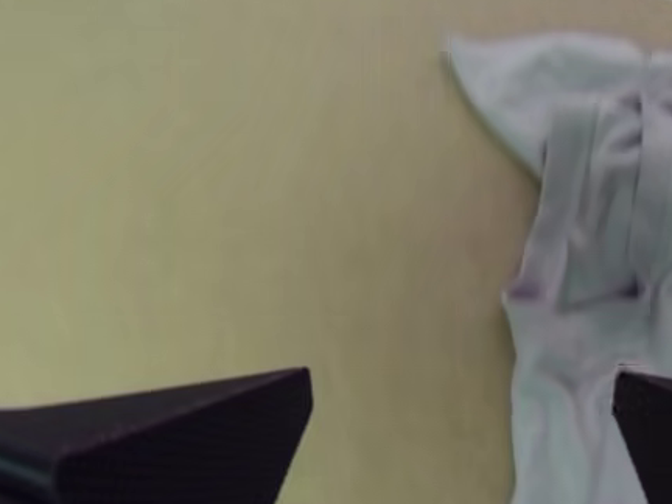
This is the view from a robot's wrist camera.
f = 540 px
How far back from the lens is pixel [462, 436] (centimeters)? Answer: 24.6 centimeters
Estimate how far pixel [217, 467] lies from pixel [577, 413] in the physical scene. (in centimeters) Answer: 23.4 centimeters
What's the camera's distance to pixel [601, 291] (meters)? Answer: 0.284 meters
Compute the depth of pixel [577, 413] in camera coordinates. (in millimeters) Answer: 252 millimeters
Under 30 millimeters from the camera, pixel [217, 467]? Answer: no
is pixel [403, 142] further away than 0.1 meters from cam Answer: yes
